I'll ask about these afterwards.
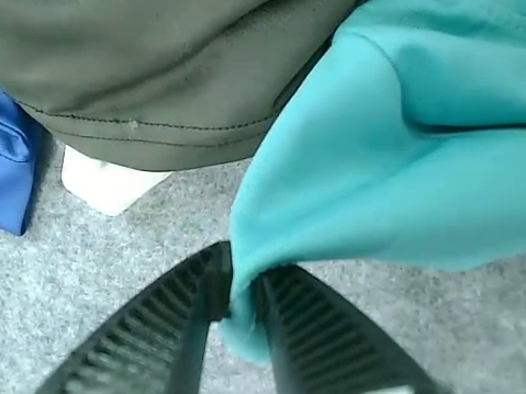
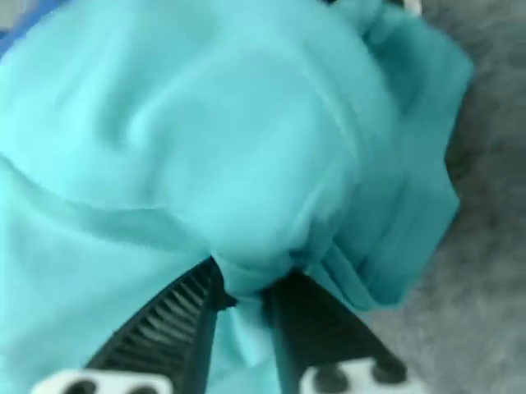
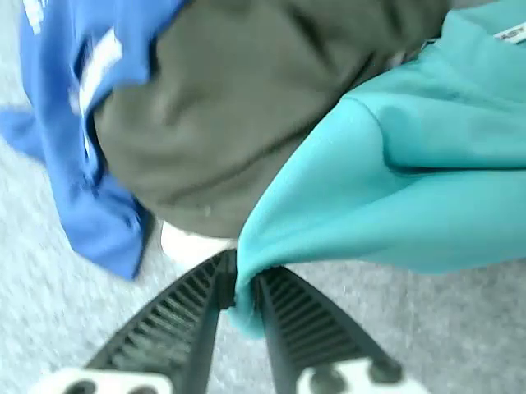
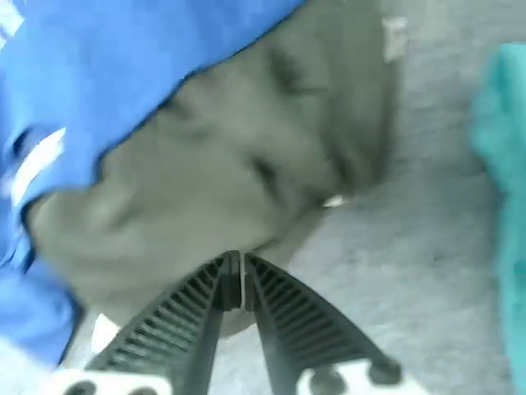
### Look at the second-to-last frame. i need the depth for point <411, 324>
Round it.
19cm or so.

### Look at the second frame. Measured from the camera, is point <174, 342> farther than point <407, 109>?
no

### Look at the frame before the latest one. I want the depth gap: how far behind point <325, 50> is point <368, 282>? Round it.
Roughly 4cm.

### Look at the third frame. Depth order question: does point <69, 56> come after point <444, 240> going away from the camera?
yes

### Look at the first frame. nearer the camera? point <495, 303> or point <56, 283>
Going with point <495, 303>.

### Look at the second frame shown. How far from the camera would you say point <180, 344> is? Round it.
9cm or so.

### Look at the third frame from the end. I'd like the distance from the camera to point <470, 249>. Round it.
Point <470, 249> sits about 15cm away.

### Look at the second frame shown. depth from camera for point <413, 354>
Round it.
Roughly 16cm.

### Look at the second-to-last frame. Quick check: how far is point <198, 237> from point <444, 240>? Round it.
About 13cm apart.

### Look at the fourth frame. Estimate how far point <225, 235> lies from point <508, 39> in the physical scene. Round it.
About 16cm.

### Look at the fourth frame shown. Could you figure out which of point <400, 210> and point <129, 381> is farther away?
My answer is point <400, 210>.

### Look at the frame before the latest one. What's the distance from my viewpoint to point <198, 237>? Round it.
Depth: 21cm.

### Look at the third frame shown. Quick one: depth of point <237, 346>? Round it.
Roughly 23cm.

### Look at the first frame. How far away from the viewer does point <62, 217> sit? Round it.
22cm, roughly.

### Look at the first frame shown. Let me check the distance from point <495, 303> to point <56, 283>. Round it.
18cm or so.

